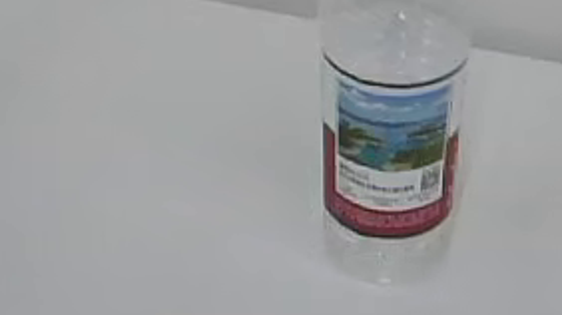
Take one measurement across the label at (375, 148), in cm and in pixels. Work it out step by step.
Physical size: about 5.9 cm
Opposite edges: (324, 146), (457, 152)
Size in the image = sqrt((457 - 324)^2 + (152 - 146)^2) = 133 px
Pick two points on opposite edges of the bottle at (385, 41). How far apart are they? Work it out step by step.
Physical size: about 5.9 cm
Opposite edges: (322, 43), (469, 40)
Size in the image = sqrt((469 - 322)^2 + (43 - 40)^2) = 147 px
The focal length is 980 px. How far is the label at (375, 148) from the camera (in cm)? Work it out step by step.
Distance from the camera = focal length * physical size / size in the image = 980 * 5.9 / 133 = 43.5 cm
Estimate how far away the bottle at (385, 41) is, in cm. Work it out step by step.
Distance from the camera = focal length * physical size / size in the image = 980 * 5.9 / 147 = 39.3 cm
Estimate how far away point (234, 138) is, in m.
0.547
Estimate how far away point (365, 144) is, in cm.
41.2
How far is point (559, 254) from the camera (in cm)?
49.4
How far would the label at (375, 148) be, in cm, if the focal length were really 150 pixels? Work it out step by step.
Distance from the camera = focal length * physical size / size in the image = 150 * 5.9 / 133 = 6.7 cm
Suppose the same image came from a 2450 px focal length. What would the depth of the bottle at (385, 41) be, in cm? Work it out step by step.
Distance from the camera = focal length * physical size / size in the image = 2450 * 5.9 / 147 = 98.3 cm
